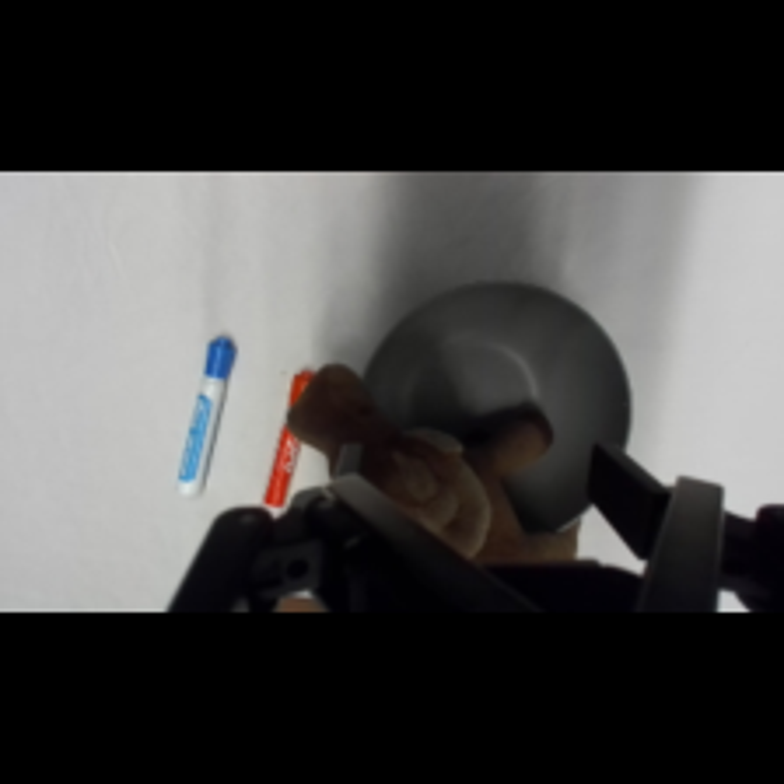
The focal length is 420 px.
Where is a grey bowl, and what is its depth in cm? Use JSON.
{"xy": [470, 362], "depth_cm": 32.0}
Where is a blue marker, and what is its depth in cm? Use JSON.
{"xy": [222, 355], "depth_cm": 31.3}
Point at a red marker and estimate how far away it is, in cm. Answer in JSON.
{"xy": [288, 453], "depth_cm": 32.1}
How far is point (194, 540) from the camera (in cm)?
34.7
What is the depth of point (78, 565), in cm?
35.1
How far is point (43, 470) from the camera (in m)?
0.337
